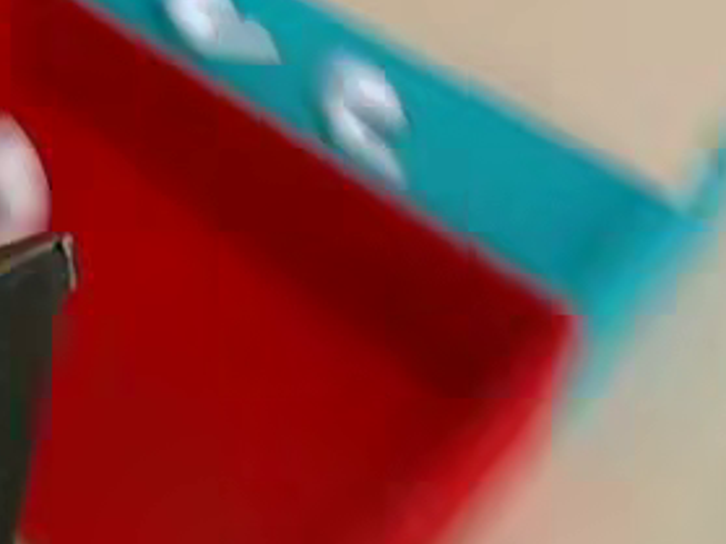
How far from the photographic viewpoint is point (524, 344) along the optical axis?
0.173 meters

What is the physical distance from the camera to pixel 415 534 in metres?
0.159

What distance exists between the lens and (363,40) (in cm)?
26.1

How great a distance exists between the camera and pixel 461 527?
181 millimetres

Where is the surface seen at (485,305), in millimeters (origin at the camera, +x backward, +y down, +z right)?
(-176, 6, 21)

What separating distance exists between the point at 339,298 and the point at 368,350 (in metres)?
0.012

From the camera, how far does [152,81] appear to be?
21.0 centimetres

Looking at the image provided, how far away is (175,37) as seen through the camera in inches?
9.69

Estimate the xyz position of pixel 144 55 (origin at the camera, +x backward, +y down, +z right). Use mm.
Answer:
(-208, -45, -45)

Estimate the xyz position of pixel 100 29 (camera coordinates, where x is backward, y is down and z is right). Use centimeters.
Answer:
(-21.1, -5.1, -5.5)

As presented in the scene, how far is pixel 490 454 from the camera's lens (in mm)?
170

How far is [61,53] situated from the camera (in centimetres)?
22.4

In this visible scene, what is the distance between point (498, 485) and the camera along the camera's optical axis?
0.185 meters
